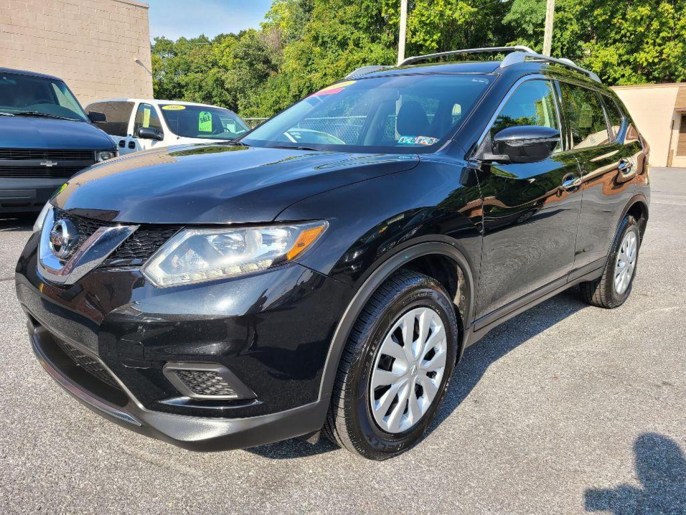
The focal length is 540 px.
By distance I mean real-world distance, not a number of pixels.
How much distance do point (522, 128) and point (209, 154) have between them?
147 centimetres

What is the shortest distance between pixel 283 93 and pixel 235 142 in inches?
1458

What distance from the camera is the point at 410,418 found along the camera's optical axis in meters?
2.29

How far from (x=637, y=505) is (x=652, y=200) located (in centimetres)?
1172

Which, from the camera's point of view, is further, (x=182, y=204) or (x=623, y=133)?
(x=623, y=133)

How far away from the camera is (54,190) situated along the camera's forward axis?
583 cm

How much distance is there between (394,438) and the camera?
2.25m

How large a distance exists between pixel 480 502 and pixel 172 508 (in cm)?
115

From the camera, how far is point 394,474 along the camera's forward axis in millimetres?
2203

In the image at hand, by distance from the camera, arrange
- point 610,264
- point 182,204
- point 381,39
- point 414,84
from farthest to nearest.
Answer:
point 381,39, point 610,264, point 414,84, point 182,204

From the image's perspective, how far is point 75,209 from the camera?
2.11 metres

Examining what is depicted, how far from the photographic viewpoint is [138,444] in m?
2.33

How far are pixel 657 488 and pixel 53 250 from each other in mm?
2585

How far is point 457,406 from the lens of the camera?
108 inches

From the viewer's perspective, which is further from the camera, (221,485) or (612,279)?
(612,279)

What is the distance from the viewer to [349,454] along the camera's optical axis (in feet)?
7.66

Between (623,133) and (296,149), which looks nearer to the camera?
(296,149)

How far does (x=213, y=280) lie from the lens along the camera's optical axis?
1735 millimetres

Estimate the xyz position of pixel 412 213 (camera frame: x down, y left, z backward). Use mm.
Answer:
(-173, -275, -2133)

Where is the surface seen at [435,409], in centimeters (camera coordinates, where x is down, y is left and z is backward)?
(69, -42, -243)

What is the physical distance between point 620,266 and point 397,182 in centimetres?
288

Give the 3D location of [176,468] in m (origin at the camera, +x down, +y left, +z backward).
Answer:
(0.86, 0.68, -2.18)

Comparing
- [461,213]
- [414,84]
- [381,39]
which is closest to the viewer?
[461,213]
